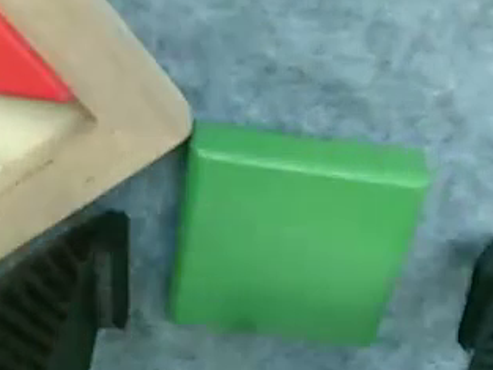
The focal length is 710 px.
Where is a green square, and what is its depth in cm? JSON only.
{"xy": [298, 225], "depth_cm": 10.9}
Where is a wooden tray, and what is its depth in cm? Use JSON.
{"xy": [46, 14], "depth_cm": 9.6}
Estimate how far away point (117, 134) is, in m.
0.104
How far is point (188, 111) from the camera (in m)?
0.102
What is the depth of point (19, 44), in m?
0.097
